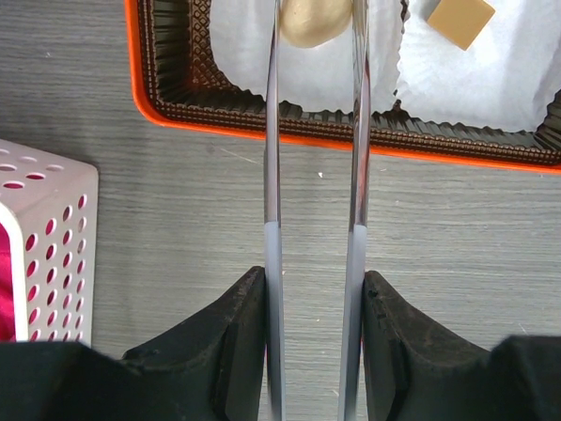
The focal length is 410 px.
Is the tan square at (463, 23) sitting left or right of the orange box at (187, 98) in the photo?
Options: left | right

right

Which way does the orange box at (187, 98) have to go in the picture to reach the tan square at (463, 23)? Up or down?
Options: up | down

up

